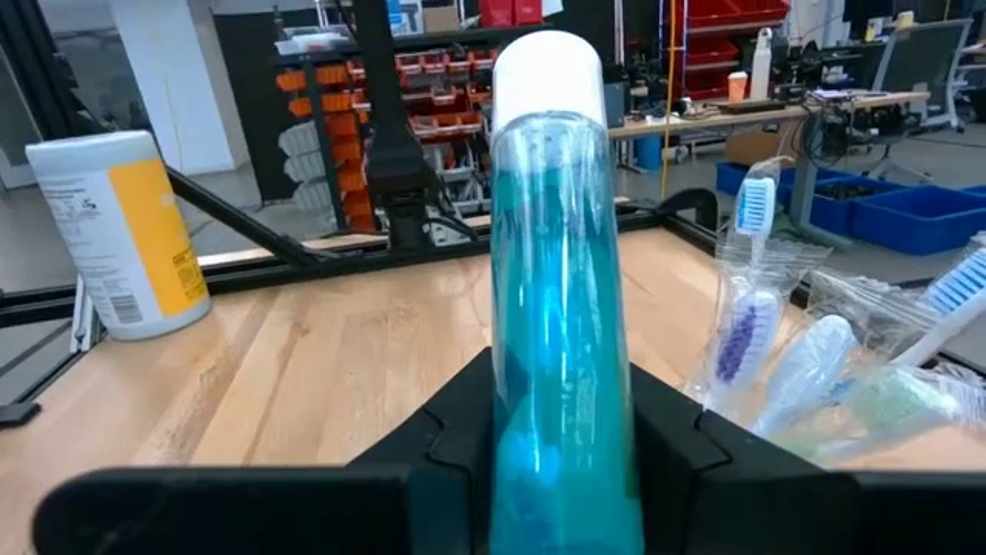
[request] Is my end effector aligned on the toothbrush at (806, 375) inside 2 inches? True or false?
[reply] False.
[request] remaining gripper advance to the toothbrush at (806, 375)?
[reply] 1.0 inches.
